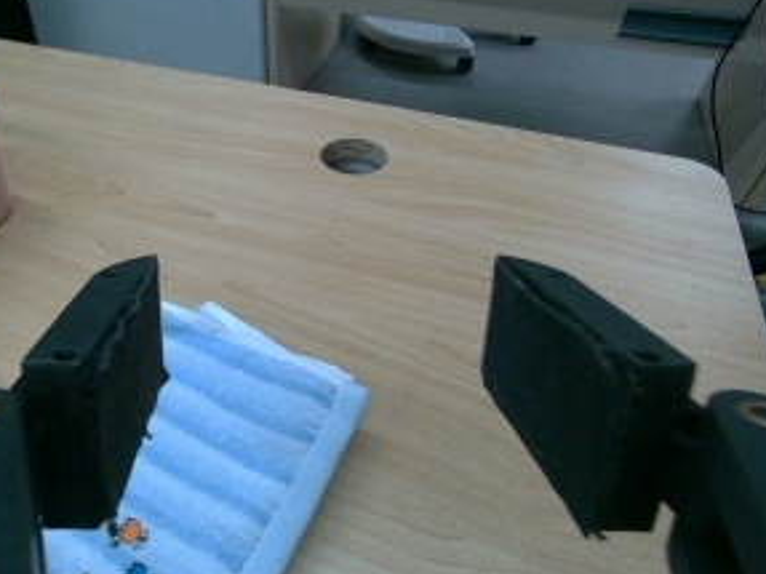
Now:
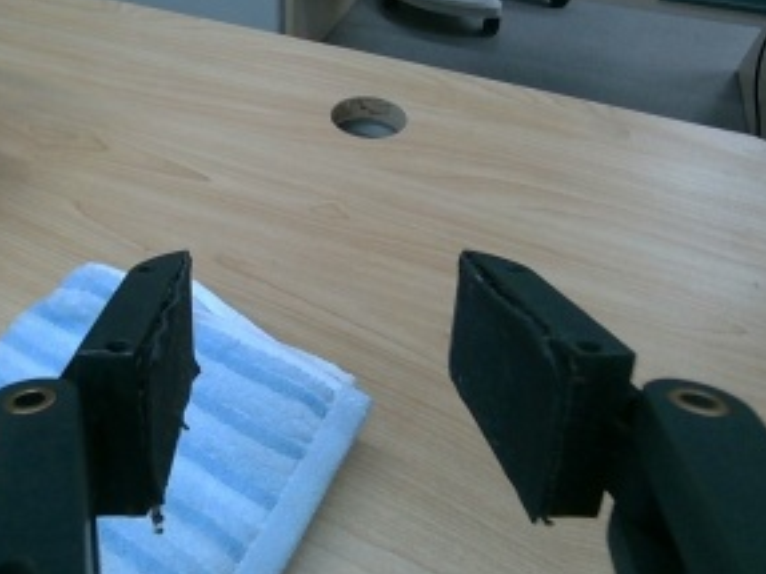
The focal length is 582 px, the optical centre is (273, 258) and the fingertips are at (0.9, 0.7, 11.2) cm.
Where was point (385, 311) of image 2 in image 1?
[377, 322]
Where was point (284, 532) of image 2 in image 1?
[301, 504]
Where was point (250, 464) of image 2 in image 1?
[269, 450]
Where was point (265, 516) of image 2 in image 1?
[285, 490]
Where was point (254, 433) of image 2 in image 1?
[272, 425]
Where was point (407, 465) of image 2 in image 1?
[401, 449]
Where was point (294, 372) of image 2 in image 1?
[303, 372]
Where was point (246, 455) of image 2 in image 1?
[266, 443]
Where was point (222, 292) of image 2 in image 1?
[236, 312]
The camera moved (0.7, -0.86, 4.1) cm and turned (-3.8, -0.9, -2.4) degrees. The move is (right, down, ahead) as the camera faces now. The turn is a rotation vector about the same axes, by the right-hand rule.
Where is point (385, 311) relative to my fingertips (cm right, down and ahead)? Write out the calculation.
Same point in image 1: (377, 322)
Lens distortion: small
Without the rotation = (377, 322) rotated by (3.8, 0.9, 2.4) degrees = (384, 288)
Disparity in y = 288 − 311 = -23 px
Pixels from centre = 288 − 258 = 30 px
Depth = (focal length × move down − pixels from centre × move ahead) / disparity = (582 × (-0.86) − 30 × 4.1) / (-23) = (-500.52 − 123) / (-23) = -623.52 / (-23) = 27.1 cm
Right of the camera = (x − centre x) × depth / focal length = (385 − 273) × 27.1 / 582 = 5.2 cm
Down from the camera = (y − centre y) × depth / focal length = (311 − 258) × 27.1 / 582 = 2.5 cm
From the fingertips = (right, down, depth) − fingertips = (5.2, 2.5, 27.1) − (0.9, 0.7, 11.2) = (4.3, 1.8, 15.9) cm
Between the fingers? no
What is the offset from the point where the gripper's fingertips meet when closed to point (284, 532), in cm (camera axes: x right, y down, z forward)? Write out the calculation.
Same point in image 1: (301, 504)
Lens distortion: small
Without the rotation = (301, 504) rotated by (3.8, 0.9, 2.4) degrees = (300, 461)
Disparity in y = 461 − 532 = -71 px
Pixels from centre = 461 − 258 = 203 px
Depth = (focal length × move down − pixels from centre × move ahead) / disparity = (582 × (-0.86) − 203 × 4.1) / (-71) = (-500.52 − 832.3) / (-71) = -1332.82 / (-71) = 18.8 cm
Right of the camera = (x − centre x) × depth / focal length = (284 − 273) × 18.8 / 582 = 0.4 cm
Down from the camera = (y − centre y) × depth / focal length = (532 − 258) × 18.8 / 582 = 8.9 cm
From the fingertips = (right, down, depth) − fingertips = (0.4, 8.9, 18.8) − (0.9, 0.7, 11.2) = (-0.5, 8.2, 7.6) cm
Between the fingers? no
